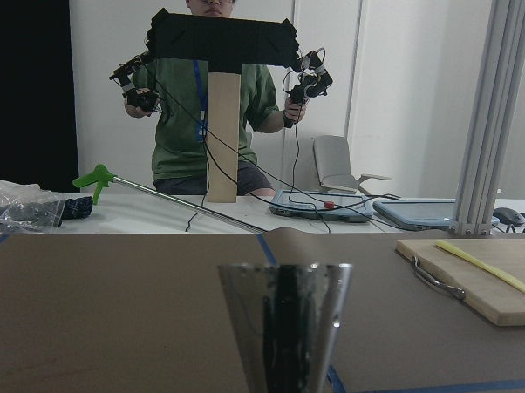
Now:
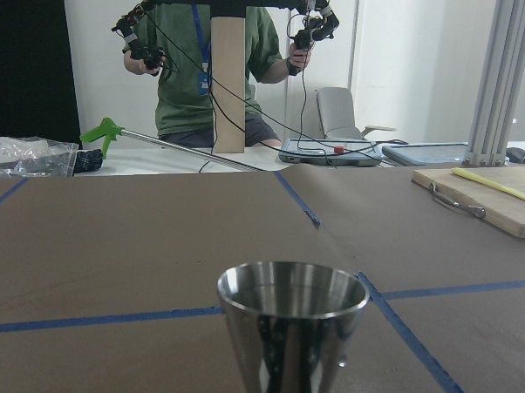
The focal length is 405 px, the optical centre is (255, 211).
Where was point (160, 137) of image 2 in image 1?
[154, 181]
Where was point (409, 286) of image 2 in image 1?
[379, 385]
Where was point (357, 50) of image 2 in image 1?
[354, 101]
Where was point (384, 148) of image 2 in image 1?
[375, 204]
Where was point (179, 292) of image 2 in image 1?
[137, 385]
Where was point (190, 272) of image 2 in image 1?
[153, 359]
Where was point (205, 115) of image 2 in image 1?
[200, 162]
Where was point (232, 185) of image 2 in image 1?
[213, 249]
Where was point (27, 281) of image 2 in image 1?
out of view
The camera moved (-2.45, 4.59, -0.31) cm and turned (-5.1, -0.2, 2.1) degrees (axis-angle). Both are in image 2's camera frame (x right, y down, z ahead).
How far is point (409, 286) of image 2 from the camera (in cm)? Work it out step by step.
Match in image 1: (379, 385)
Lens distortion: small
Without the rotation = (379, 385) rotated by (5.1, 0.2, -2.1) degrees = (382, 339)
Disparity in y = 339 - 286 = 53 px
Pixels from centre = 339 - 211 = 128 px
Depth = (focal length · move down - pixels from centre · move ahead) / disparity = (405 · 4.59 - 128 · (-0.31)) / 53 = (1858.95 - (-39.68)) / 53 = 1898.63 / 53 = 35.8 cm
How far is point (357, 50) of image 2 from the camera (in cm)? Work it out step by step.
Match in image 1: (354, 101)
Lens distortion: small
Without the rotation = (354, 101) rotated by (5.1, 0.2, -2.1) degrees = (354, 57)
Disparity in y = 57 - 50 = 7 px, too small to triangulate
Depth by eye ≈ 256.7 cm
